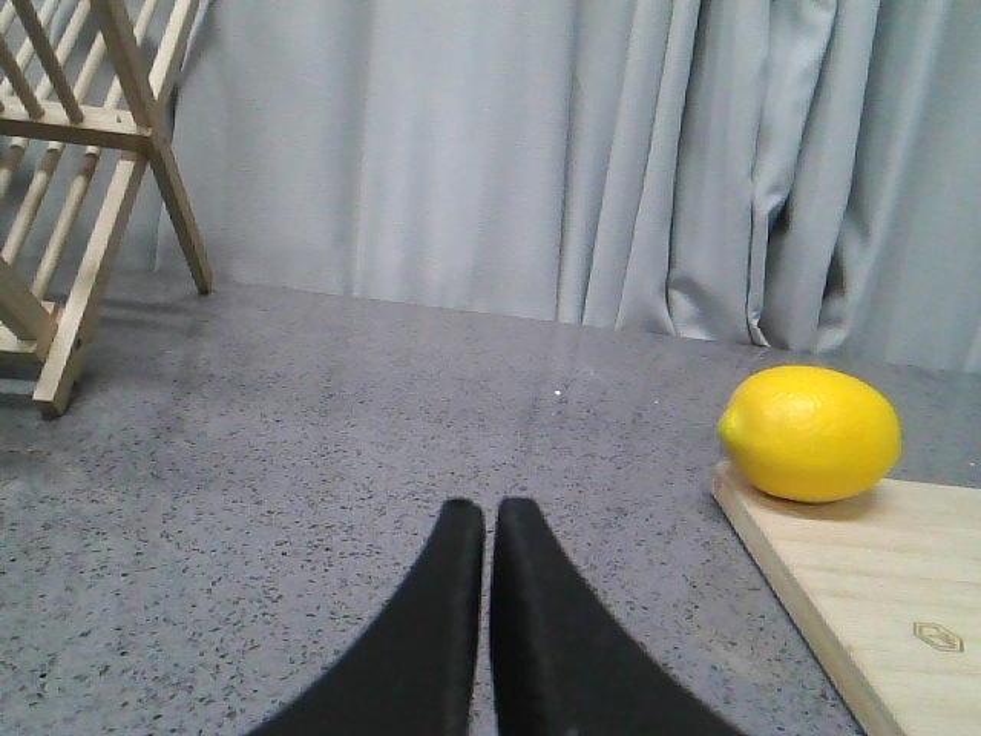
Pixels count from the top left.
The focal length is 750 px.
[request] Would you say the lemon is wider than 50 millimetres? Reply YES or NO.
[reply] YES.
[request] Which of the two, the wooden rack or the lemon, is further from the camera?
[reply] The wooden rack.
